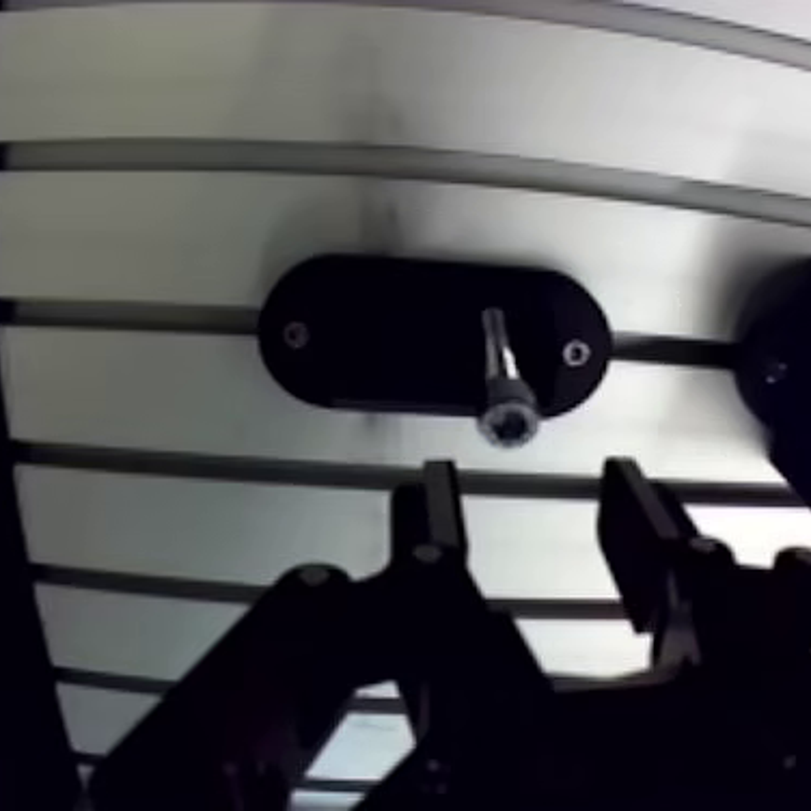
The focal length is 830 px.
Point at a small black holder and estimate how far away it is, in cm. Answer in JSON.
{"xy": [413, 337], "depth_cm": 23.2}
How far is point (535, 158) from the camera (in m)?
0.233
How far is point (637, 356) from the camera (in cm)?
25.6
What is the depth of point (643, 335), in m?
0.255
